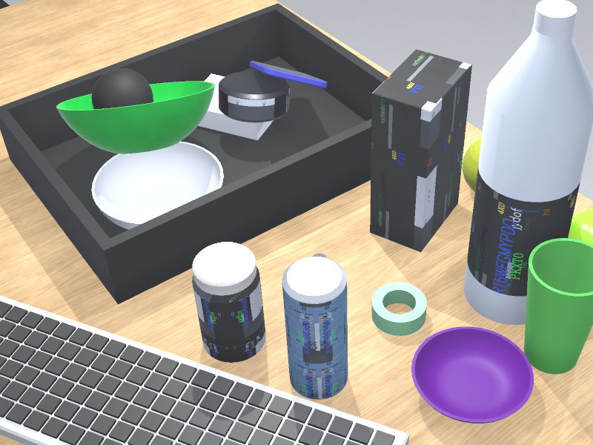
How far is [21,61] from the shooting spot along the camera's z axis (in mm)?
1243

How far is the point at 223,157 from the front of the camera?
1.052 m

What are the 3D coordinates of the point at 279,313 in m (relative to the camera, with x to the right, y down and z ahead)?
(-0.016, 0.090, 0.865)

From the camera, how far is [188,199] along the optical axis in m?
0.990

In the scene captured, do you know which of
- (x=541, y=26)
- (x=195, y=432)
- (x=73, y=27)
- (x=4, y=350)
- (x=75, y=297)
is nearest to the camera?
(x=541, y=26)

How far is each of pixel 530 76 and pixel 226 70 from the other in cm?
57.4

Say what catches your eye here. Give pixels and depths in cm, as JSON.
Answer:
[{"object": "bowl", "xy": [141, 119], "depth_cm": 90.8}, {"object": "phone", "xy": [287, 74], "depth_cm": 96.4}]

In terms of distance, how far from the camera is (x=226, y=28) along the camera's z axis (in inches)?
44.85

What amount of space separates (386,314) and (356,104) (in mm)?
353

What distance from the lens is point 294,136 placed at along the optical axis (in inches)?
42.37

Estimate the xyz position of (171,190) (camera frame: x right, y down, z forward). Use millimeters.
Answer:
(-143, -36, 1003)

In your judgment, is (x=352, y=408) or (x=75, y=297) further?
(x=75, y=297)

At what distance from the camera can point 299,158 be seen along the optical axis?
92.7 centimetres

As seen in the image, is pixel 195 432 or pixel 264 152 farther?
pixel 264 152

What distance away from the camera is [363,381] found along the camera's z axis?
2.620ft

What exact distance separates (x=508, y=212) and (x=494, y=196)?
0.059ft

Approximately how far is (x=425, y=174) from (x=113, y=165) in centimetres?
36.4

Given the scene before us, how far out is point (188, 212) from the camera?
87.1cm
